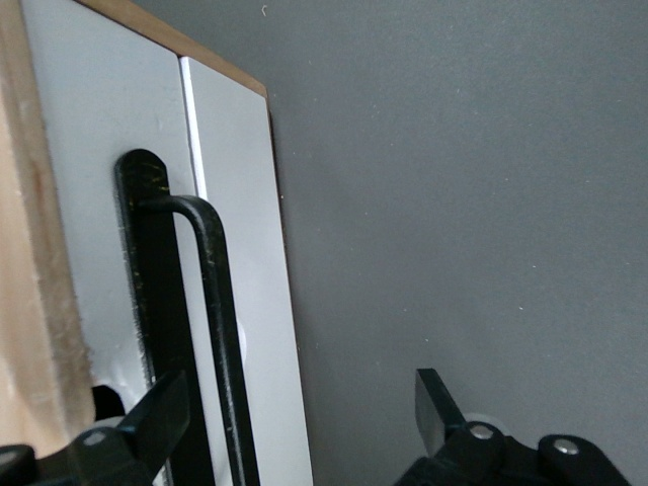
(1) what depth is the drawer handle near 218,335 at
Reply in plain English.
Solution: Roughly 16.6cm.
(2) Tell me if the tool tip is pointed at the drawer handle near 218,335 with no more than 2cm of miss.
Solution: No.
